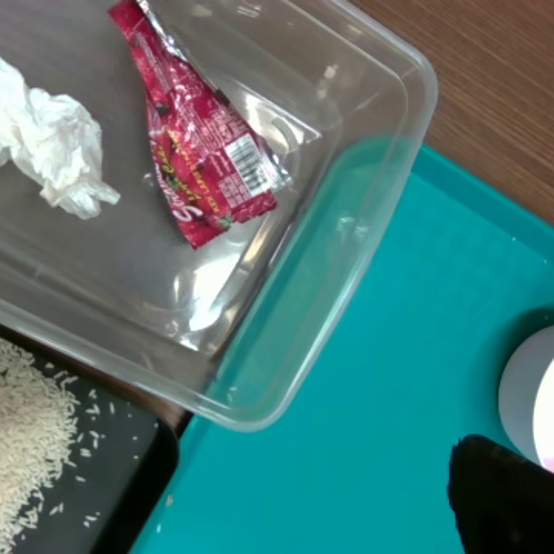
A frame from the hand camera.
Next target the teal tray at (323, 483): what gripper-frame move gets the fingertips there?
Right 0.075 metres, down 0.200 metres and forward 0.170 metres

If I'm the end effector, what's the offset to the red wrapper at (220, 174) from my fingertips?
Right 0.004 metres, up 0.000 metres and forward 0.211 metres

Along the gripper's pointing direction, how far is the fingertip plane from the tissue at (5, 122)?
Roughly 0.180 metres

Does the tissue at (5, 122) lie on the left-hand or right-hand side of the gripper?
Left

